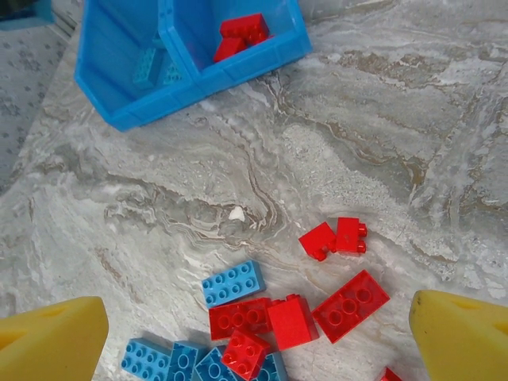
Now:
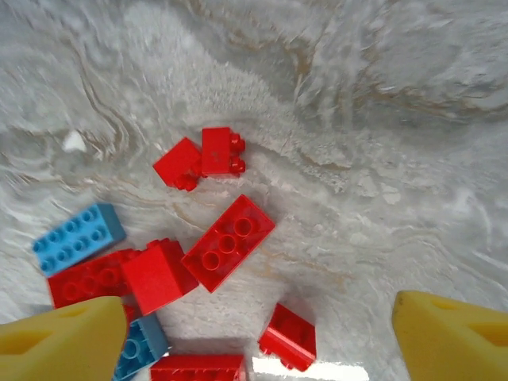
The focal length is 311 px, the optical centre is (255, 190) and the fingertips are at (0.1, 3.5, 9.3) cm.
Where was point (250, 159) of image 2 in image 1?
[369, 243]
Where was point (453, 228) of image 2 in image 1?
out of view
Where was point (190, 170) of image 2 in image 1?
[325, 246]
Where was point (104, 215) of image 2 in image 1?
[255, 269]
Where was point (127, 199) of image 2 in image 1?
[270, 260]
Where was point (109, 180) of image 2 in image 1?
[259, 244]
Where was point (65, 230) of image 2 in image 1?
[227, 275]
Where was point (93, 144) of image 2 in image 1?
[250, 217]
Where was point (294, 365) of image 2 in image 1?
out of view
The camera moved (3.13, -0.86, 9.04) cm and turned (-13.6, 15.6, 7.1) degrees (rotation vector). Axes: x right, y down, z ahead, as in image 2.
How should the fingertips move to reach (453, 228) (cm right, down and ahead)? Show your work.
Match in image 1: out of view, so can't triangulate
Depth ≈ 20.7 cm
Right of the camera ≈ 13.4 cm
Down from the camera ≈ 2.6 cm
Offset = (right, down, depth) - fingertips = (13.4, 2.6, 20.7) - (0.1, 3.5, 9.3) = (13.3, -0.9, 11.4) cm
Is that point where the fingertips would close? no
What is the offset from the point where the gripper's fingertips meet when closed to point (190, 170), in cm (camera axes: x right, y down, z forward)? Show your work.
Match in image 1: (325, 246)
Lens distortion: small
Without the rotation = (325, 246) rotated by (13.6, -15.6, -7.1) degrees = (240, 167)
Shift in x = 240 - 190 = 50 px
Pixels from centre = 240 - 255 = -15 px
Depth = (focal length · move right - pixels from centre · move ahead) / shift = (311 · 3.13 - (-15) · 9.04) / 50 = (973.43 - (-135.6)) / 50 = 1109.03 / 50 = 22.2 cm
Right of the camera = (x - centre x) · depth / focal length = (190 - 255) · 22.2 / 311 = -4.6 cm
Down from the camera = (y - centre y) · depth / focal length = (170 - 190) · 22.2 / 311 = -1.4 cm
Offset = (right, down, depth) - fingertips = (-4.6, -1.4, 22.2) - (0.1, 3.5, 9.3) = (-4.7, -4.9, 12.9) cm
Is that point where the fingertips would close? no
